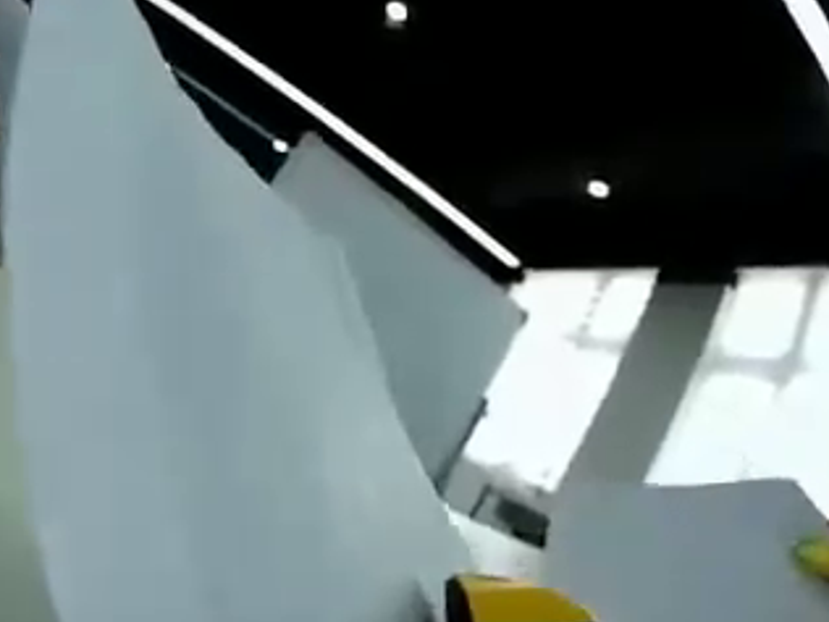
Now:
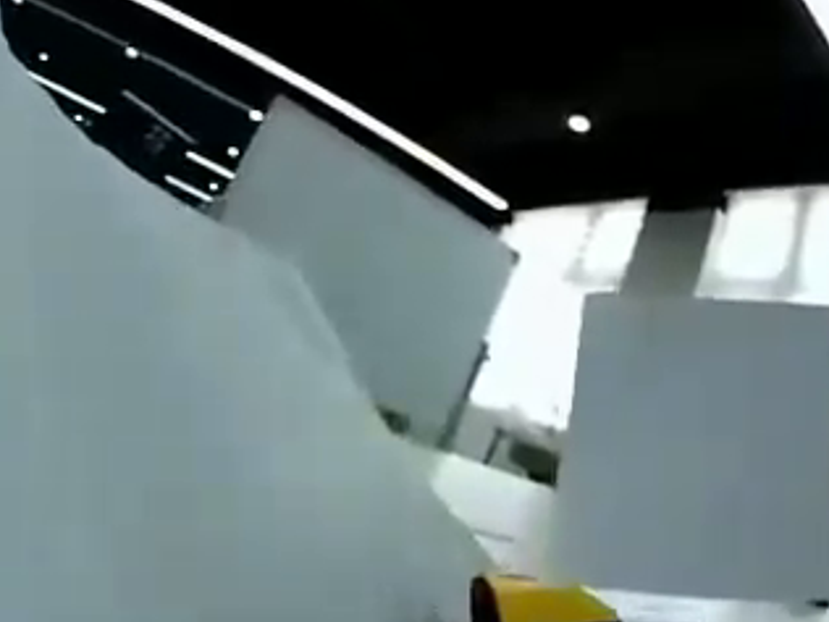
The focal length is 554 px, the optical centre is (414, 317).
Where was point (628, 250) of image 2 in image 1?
[634, 319]
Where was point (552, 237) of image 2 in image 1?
[560, 299]
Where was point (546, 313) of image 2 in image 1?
[549, 375]
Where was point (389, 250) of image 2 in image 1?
[401, 298]
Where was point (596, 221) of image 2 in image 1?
[605, 287]
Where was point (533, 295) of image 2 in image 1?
[538, 355]
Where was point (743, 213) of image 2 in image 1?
[752, 291]
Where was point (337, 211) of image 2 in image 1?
[353, 253]
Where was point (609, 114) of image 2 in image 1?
[629, 181]
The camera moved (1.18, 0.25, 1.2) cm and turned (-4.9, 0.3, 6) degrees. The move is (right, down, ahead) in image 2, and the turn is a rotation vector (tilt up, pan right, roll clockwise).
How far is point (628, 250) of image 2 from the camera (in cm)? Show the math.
Match in image 1: (634, 319)
Lens distortion: too large to triangulate
Estimated depth ≈ 364.7 cm
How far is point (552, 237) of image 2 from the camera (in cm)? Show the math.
Match in image 1: (560, 299)
Lens distortion: small
Corrected for the turn = (560, 299) rotated by (4.9, -0.3, -6) degrees = (553, 236)
Disparity in x = 553 - 552 = 1 px, too small to triangulate
Estimated depth ≈ 451.5 cm
